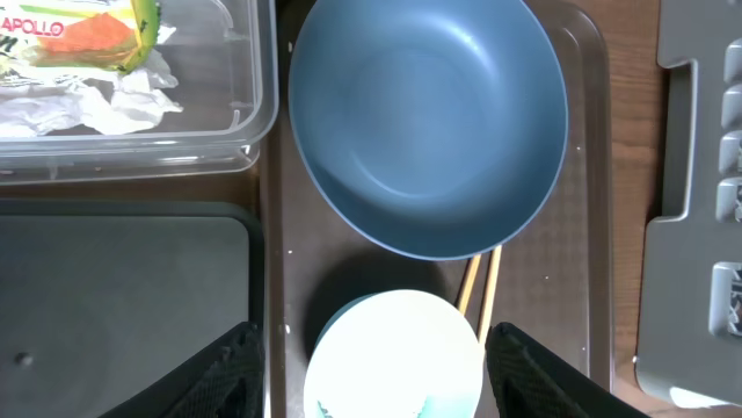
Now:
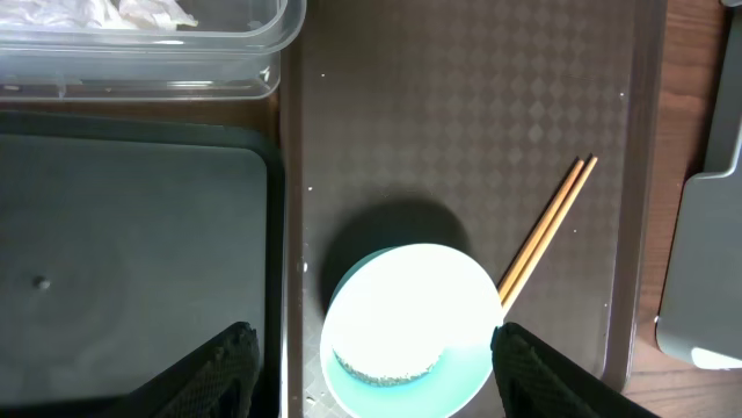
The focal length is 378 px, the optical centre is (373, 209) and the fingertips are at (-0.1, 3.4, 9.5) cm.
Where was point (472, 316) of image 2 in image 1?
[452, 363]
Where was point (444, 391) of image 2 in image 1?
out of view
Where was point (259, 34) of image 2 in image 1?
[236, 131]
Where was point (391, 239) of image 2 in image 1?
[369, 293]
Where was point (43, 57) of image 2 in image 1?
[40, 156]
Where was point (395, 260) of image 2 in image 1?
[376, 306]
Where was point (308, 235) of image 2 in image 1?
[290, 296]
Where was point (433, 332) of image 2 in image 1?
[416, 380]
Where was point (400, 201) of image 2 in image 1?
[376, 255]
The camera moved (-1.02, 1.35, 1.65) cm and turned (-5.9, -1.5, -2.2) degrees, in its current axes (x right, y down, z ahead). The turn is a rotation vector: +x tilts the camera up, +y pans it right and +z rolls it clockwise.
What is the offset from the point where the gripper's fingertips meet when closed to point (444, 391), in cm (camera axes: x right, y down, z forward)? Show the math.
Same point in image 1: out of view, so can't triangulate
Estimated depth ≈ 26.3 cm
Right of the camera = (x - centre x) × depth / focal length = (444 - 373) × 26.3 / 378 = 4.9 cm
Down from the camera = (y - centre y) × depth / focal length = (391 - 209) × 26.3 / 378 = 12.7 cm
Offset = (right, down, depth) - fingertips = (4.9, 12.7, 26.3) - (-0.1, 3.4, 9.5) = (5.0, 9.3, 16.8) cm
Between the fingers? no
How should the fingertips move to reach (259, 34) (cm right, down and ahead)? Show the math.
Same point in image 1: (236, 131)
Lens distortion: small
Without the rotation = (236, 131) rotated by (5.9, 1.5, 2.2) degrees = (247, 85)
Parallax in y = 85 - 34 = 51 px
Pixels from centre = 85 - 209 = -124 px
Depth = (focal length × move down - pixels from centre × move ahead) / parallax = (378 × 1.35 - (-124) × 1.65) / 51 = (510.3 - (-204.6)) / 51 = 714.9 / 51 = 14.0 cm
Right of the camera = (x - centre x) × depth / focal length = (259 - 373) × 14.0 / 378 = -4.2 cm
Down from the camera = (y - centre y) × depth / focal length = (34 - 209) × 14.0 / 378 = -6.5 cm
Offset = (right, down, depth) - fingertips = (-4.2, -6.5, 14.0) - (-0.1, 3.4, 9.5) = (-4.1, -9.9, 4.5) cm
Between the fingers? no
